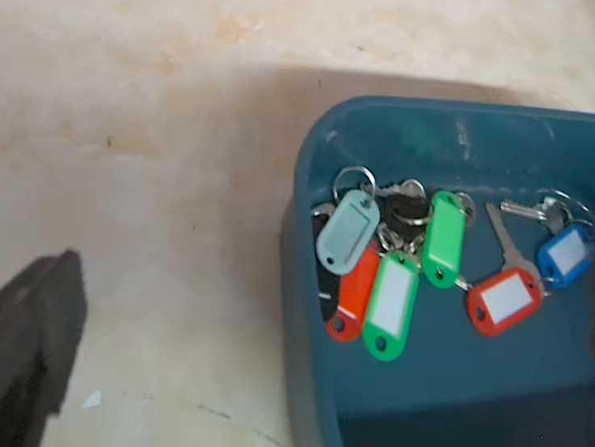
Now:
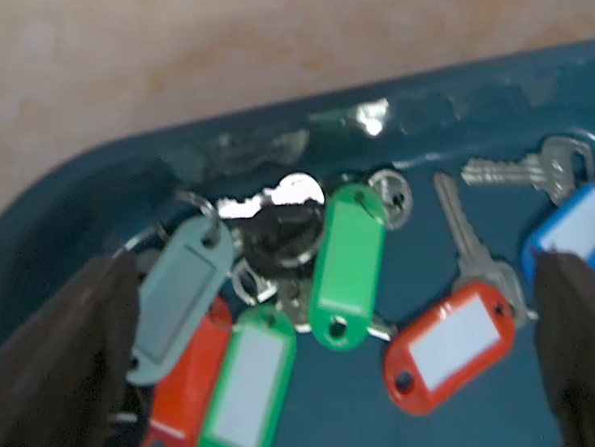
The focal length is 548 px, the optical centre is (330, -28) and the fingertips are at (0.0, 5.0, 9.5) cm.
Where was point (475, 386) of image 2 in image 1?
[519, 326]
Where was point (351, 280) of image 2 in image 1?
[446, 248]
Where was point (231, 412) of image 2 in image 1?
[382, 310]
